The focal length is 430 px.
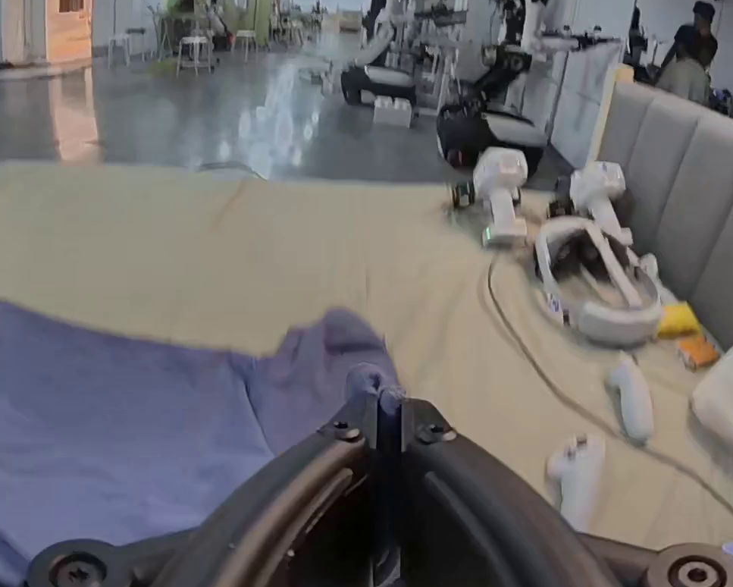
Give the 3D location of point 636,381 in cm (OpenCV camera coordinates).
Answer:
(34.5, 12.8, 48.6)

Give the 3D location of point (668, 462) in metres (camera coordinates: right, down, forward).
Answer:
(0.361, 0.226, 0.424)

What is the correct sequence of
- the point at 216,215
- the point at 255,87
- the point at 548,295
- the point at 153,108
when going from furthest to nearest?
1. the point at 255,87
2. the point at 153,108
3. the point at 216,215
4. the point at 548,295

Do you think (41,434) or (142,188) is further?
(142,188)

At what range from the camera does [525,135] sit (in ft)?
7.882

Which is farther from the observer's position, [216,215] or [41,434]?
[216,215]

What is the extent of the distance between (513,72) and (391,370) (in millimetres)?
2408

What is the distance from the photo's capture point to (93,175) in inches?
35.95

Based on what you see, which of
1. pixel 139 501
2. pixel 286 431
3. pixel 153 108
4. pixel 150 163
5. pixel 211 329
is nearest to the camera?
pixel 139 501

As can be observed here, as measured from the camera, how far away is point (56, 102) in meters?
3.266

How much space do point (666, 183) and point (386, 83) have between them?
3.273 m

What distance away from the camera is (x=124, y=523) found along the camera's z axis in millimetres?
333

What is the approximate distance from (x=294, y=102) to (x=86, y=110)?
6.490ft

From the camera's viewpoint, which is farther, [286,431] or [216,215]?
[216,215]

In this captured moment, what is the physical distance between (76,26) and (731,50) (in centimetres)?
1161.0

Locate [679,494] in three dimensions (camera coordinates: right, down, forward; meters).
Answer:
(0.354, 0.255, 0.387)

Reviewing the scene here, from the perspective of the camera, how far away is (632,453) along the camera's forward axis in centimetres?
44.1

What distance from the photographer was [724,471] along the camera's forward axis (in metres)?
0.400

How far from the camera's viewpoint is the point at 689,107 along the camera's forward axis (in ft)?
2.078

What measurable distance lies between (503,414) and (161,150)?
8.637ft

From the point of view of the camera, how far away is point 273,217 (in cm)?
83.6

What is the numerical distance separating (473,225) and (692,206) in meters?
0.457

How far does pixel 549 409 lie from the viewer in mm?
501
